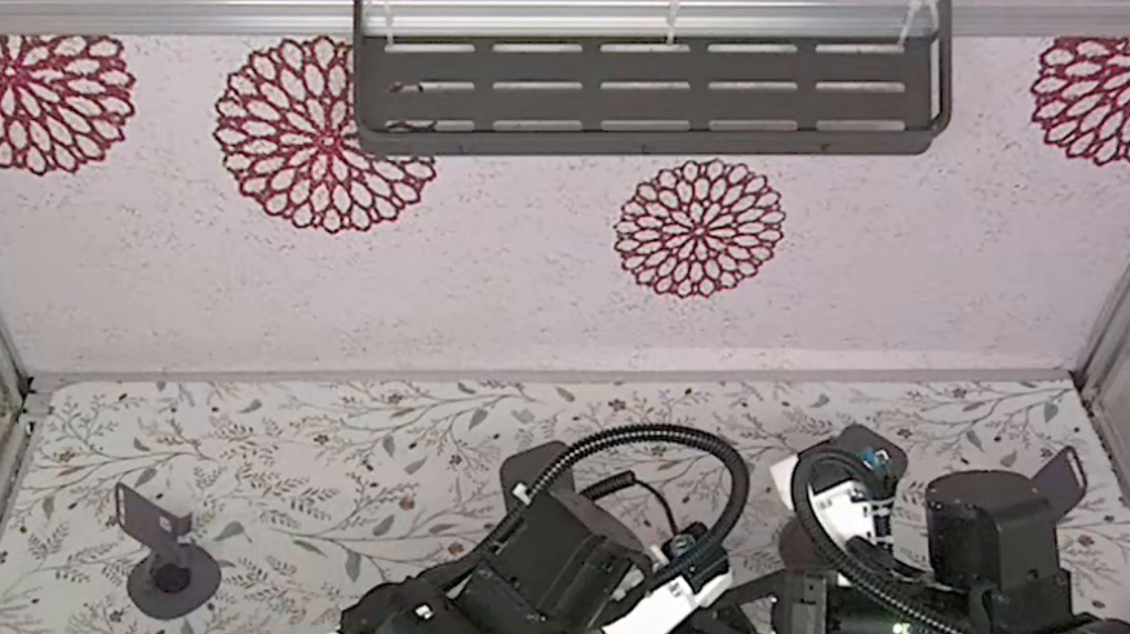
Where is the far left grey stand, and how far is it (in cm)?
(177, 577), 106.4 cm
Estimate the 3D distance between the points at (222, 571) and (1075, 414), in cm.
90.1
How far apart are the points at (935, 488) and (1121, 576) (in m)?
0.563
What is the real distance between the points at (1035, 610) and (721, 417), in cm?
61.2
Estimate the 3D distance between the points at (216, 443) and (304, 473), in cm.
10.3
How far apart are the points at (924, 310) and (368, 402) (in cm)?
60.7
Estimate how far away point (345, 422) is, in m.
1.205
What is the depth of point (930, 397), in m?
1.233
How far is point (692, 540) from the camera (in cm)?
66.6
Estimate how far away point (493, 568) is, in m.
0.608
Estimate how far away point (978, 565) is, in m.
0.632
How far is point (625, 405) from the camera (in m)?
1.226
